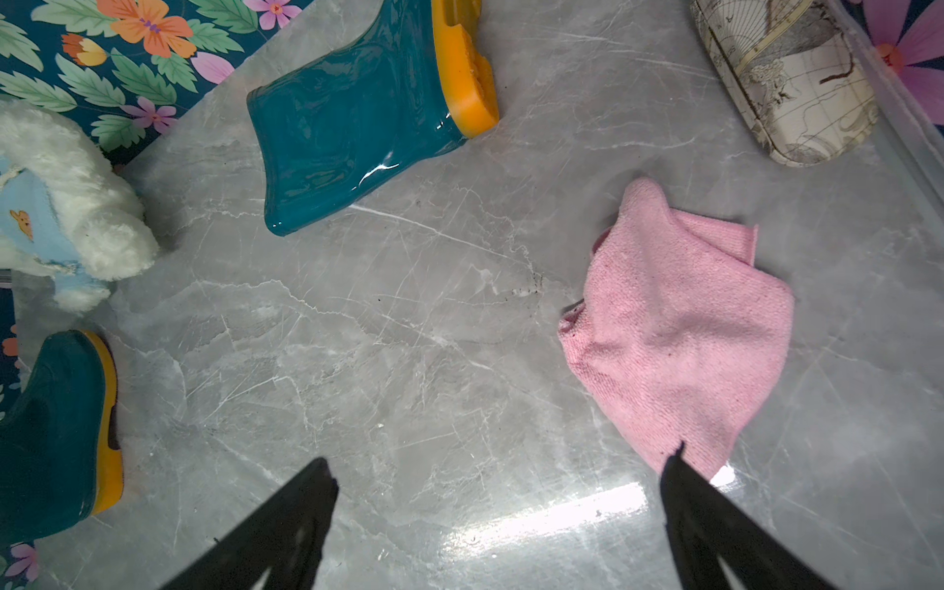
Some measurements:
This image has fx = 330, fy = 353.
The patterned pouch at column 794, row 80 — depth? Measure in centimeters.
The depth is 21.6 cm.
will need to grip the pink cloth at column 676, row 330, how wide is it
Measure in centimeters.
I'd put it at 14.2 cm.
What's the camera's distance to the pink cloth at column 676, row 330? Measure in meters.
Roughly 0.236 m.
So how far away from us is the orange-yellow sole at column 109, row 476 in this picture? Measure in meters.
The camera is 0.443 m from the orange-yellow sole at column 109, row 476.
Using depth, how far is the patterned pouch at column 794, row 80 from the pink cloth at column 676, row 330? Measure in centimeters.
17.0 cm or so.
